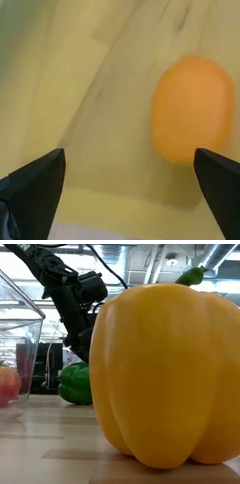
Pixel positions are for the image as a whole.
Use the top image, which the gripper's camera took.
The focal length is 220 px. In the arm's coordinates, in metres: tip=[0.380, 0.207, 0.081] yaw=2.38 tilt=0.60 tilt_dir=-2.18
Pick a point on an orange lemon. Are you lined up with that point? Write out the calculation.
Orange lemon: pixel (192, 108)
Where the gripper would land, going straight down: (132, 166)
Offset right in the picture ≈ 0.041 m
Offset up in the picture ≈ 0.035 m
Picture right, in the arm's axes = (cos(yaw), sin(yaw)) = (cos(2.38), sin(2.38)) = (-0.724, 0.690)
Picture up, in the arm's axes = (-sin(yaw), cos(yaw)) = (-0.690, -0.724)
Move = offset right · picture right + offset up · picture up = 0.041 · (-0.724, 0.690) + 0.035 · (-0.690, -0.724) = (-0.054, 0.003) m
Target = tip + move = (0.380, 0.207) + (-0.054, 0.003) = (0.326, 0.210) m
Distance to move = √((-0.054)² + 0.003²) = 0.054 m
Lined up (within 0.02 m)? 0.054 ≥ 0.02, so no
